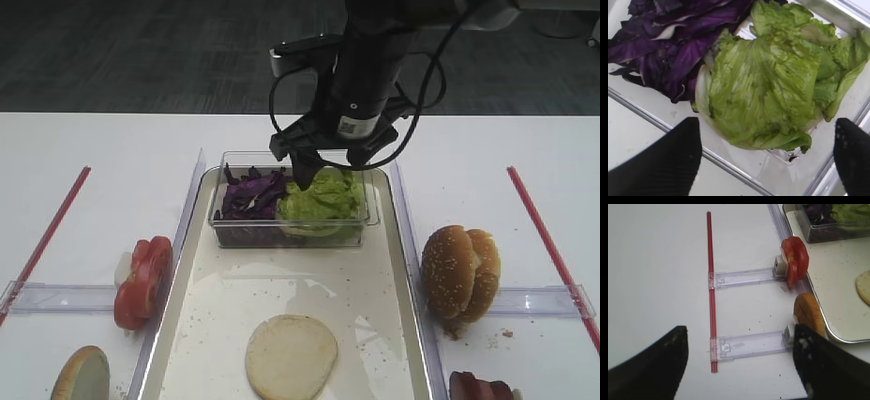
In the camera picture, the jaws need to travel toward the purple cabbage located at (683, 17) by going up.
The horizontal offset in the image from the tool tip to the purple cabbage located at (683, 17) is 6.1 cm to the left.
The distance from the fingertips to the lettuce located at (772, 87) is 6.3 cm.
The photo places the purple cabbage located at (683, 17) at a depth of 17.7 cm.
